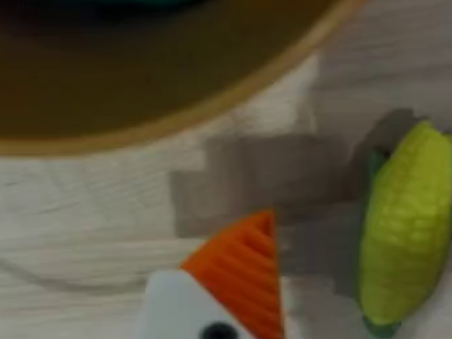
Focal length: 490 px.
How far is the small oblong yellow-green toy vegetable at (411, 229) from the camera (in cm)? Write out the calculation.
Physical size ~ 3.1 cm
Edge pixels: (363, 222), (450, 236)
Size in pixels = sqrt((450 - 363)**2 + (236 - 222)**2) = 88 px
Distance = focal length * physical size / size in pixels = 490 * 3.1 / 88 = 17.3 cm
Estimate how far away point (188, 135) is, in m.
0.18
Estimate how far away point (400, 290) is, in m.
0.18
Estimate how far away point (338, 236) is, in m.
0.20
